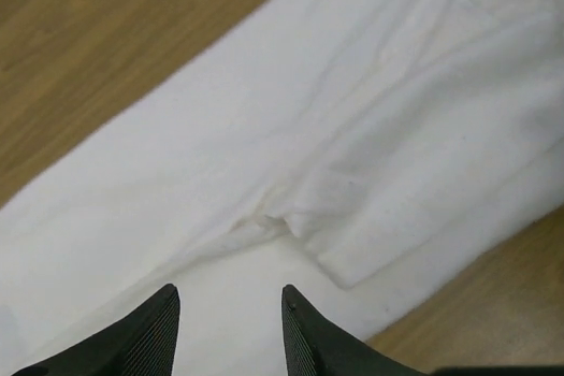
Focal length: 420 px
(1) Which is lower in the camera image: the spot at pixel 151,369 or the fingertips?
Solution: the spot at pixel 151,369
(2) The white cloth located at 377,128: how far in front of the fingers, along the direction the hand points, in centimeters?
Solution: 13.1 cm
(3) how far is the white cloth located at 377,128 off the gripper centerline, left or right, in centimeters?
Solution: right 8.5 cm
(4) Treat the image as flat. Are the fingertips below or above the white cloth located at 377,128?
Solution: below
